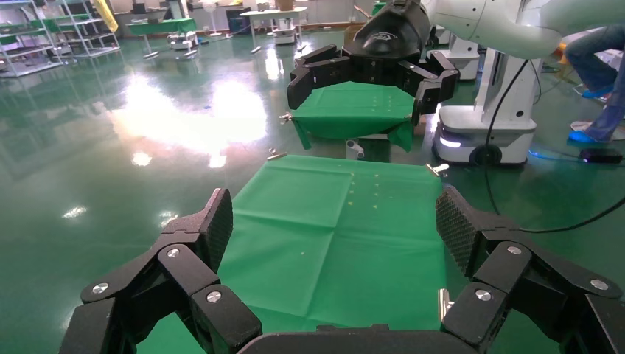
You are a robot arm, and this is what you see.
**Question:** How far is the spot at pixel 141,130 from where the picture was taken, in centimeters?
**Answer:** I'd estimate 299.8 centimeters.

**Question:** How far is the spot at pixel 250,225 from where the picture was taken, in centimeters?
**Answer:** I'd estimate 83.4 centimeters.

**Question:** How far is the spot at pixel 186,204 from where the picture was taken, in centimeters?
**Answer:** I'd estimate 203.7 centimeters.

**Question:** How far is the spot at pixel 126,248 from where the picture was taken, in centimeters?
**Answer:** I'd estimate 172.8 centimeters.

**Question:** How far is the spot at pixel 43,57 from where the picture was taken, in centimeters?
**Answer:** I'd estimate 550.6 centimeters.

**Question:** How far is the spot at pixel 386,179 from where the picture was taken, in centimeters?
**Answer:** I'd estimate 99.7 centimeters.

